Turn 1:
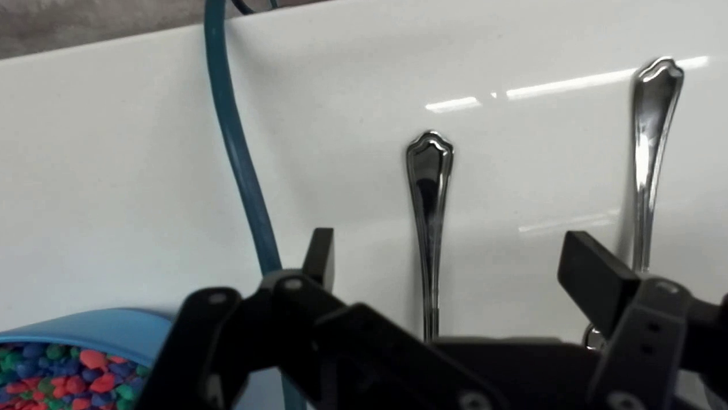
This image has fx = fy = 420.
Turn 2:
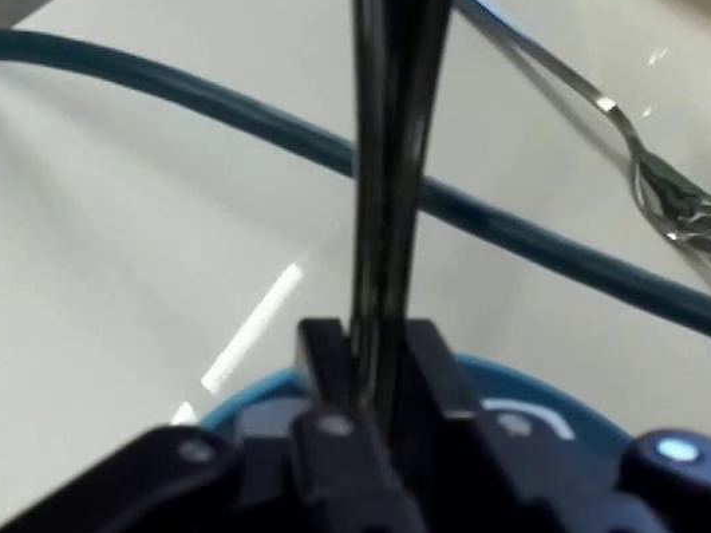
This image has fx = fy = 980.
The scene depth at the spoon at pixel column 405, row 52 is 13.9 centimetres.
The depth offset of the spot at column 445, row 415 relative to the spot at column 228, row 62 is -18.4 centimetres.
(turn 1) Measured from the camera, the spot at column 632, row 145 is 22.8 centimetres away.
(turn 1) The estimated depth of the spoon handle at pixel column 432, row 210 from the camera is 23.0 centimetres.
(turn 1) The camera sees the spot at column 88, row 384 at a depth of 19.5 centimetres.
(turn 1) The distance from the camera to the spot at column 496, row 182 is 22.9 centimetres.
